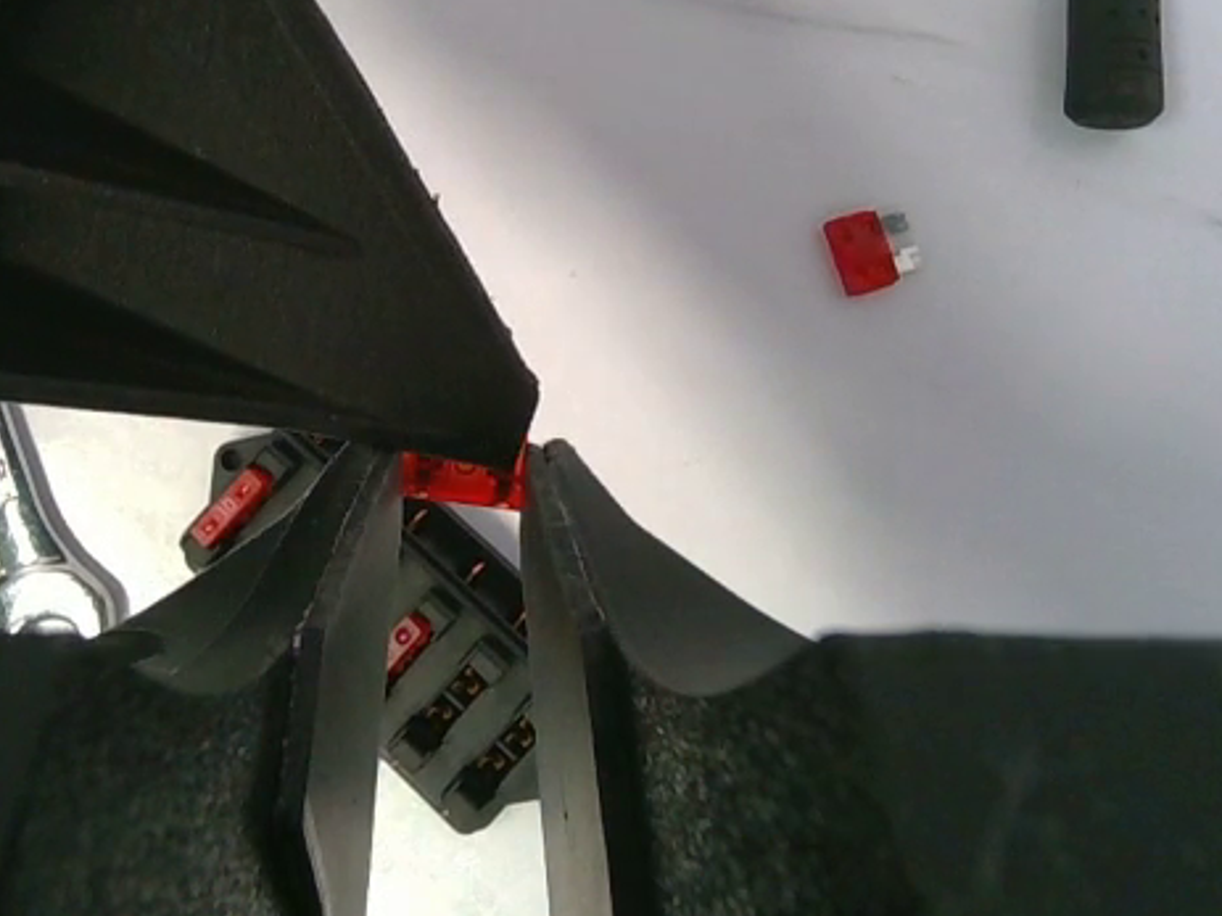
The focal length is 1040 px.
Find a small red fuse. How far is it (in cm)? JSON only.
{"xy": [869, 249], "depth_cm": 24.1}
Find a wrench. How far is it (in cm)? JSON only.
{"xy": [54, 589], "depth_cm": 26.0}
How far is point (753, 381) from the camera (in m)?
0.245
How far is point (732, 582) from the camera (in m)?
0.240
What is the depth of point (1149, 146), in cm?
23.6
